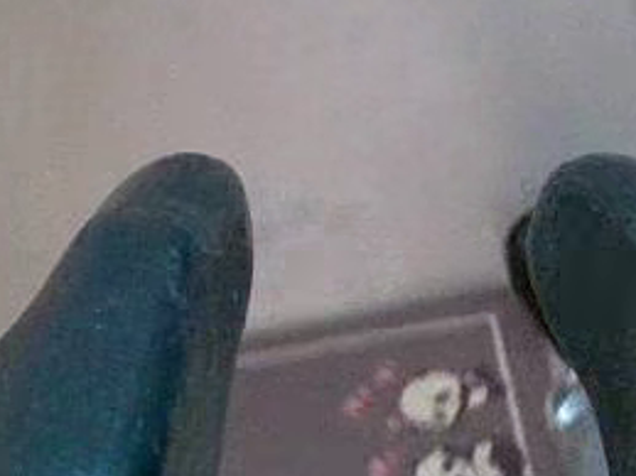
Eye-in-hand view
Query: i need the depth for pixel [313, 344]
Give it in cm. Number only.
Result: 65.9
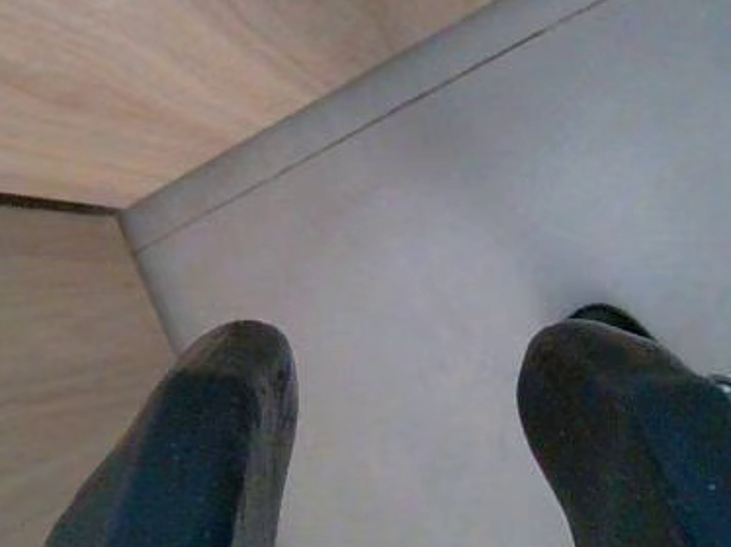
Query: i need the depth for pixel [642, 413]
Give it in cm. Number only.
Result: 7.0
